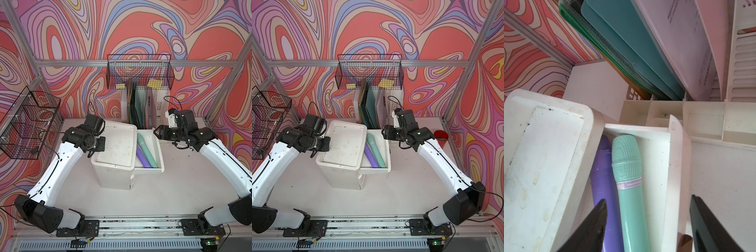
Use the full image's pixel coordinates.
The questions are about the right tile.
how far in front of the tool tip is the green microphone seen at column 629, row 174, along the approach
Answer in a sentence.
That'd be 0.083 m.
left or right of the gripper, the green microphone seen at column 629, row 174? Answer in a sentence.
I'm going with left.
